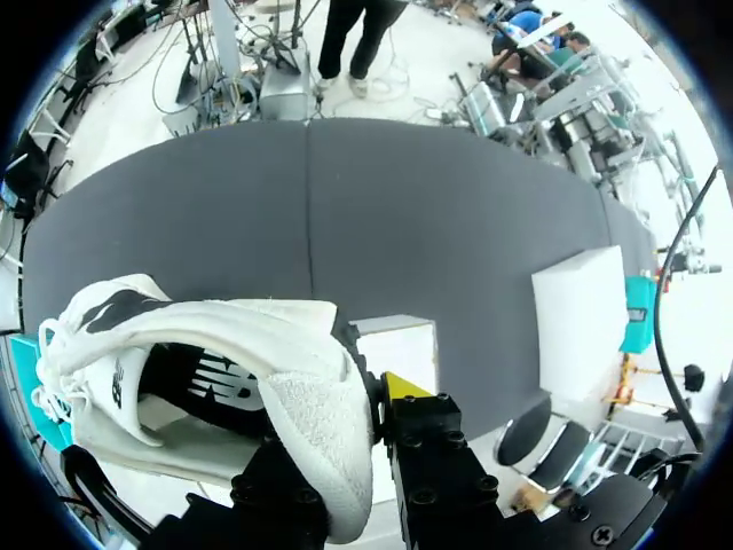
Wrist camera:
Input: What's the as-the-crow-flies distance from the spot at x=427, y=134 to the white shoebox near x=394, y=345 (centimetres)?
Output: 41.6 centimetres
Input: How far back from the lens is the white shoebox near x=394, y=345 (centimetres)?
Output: 28.2 centimetres
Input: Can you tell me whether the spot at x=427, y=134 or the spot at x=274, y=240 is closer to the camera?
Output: The spot at x=274, y=240
